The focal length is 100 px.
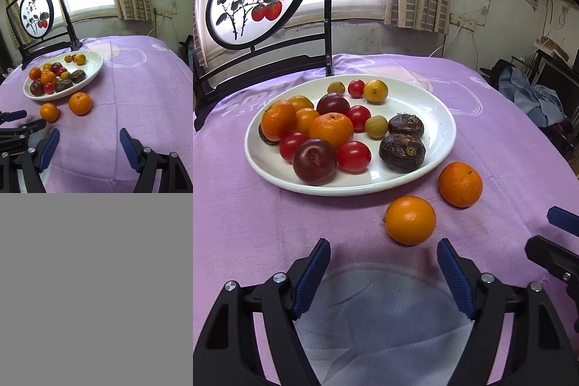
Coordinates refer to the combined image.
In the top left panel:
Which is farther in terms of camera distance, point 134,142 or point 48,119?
point 48,119

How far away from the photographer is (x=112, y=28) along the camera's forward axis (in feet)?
2.824

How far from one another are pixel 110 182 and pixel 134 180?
3.3cm

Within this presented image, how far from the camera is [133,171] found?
10.4cm

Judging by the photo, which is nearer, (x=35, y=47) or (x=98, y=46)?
(x=98, y=46)

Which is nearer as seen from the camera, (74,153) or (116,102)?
(74,153)

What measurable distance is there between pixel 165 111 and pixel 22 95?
39.8 cm

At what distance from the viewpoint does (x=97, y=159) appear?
0.128 m

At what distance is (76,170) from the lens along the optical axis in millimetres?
119

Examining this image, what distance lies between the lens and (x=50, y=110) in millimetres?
177

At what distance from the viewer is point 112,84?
0.235 meters

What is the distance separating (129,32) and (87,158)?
110.9 cm

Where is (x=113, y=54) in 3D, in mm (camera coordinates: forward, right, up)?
(335, 63, 149)

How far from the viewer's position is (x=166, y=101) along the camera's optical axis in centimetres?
17.1

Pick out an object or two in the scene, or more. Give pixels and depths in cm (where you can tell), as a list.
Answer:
- round painted screen (36, 19)
- white plate (49, 99): 20.1 cm

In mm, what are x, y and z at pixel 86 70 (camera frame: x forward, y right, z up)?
(291, -29, 78)

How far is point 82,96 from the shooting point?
0.602ft

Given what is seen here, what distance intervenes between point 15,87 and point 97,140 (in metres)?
0.411
